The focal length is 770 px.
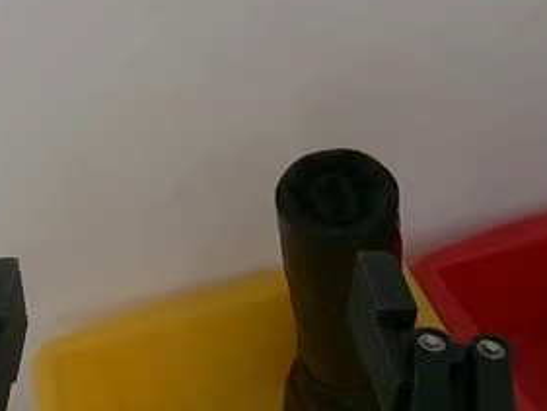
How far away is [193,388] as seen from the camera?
0.40 m

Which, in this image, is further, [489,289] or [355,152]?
[489,289]

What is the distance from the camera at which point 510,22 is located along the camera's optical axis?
33.3cm

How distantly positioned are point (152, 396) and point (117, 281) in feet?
0.22

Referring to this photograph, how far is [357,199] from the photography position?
27.5 centimetres

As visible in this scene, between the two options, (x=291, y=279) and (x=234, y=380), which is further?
(x=234, y=380)

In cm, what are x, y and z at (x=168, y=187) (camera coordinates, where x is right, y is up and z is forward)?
(-4.9, 0.8, 35.2)

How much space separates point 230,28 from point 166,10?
0.089 feet

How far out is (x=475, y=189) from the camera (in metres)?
0.39

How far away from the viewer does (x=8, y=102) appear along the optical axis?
11.99 inches

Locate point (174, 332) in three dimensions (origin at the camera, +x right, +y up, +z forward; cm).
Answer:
(-5.0, -6.4, 38.4)

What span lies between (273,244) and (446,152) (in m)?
0.09

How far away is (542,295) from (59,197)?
0.813 ft

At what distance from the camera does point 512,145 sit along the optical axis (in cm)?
37.9

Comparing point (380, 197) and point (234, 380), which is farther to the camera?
point (234, 380)

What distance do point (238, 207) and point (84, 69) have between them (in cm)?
10.4

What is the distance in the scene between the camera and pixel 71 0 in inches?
11.22

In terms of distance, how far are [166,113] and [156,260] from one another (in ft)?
0.28

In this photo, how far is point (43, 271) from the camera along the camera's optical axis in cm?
36.4

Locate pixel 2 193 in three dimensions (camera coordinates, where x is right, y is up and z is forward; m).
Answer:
(-0.121, 0.005, 0.331)

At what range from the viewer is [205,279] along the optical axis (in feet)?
1.29
